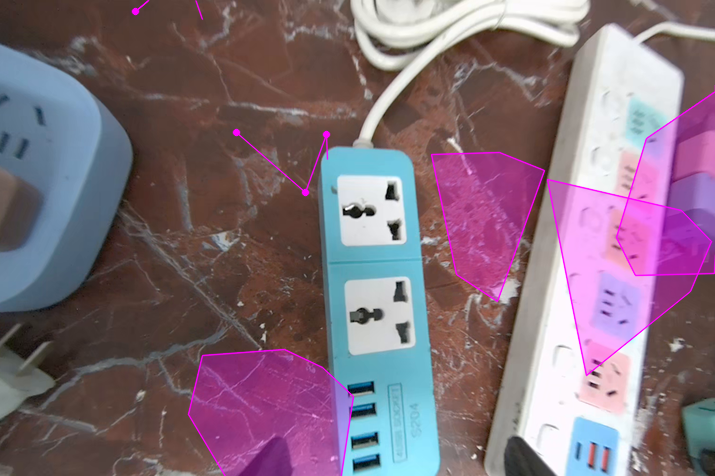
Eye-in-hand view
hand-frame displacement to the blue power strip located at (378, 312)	0.8 cm left, then 0.2 cm up, then 7.2 cm forward
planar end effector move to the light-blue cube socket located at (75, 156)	13.1 cm left, then 7.1 cm up
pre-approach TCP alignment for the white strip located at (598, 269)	12.8 cm right, then 0.2 cm up
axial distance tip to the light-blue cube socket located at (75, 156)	7.8 cm
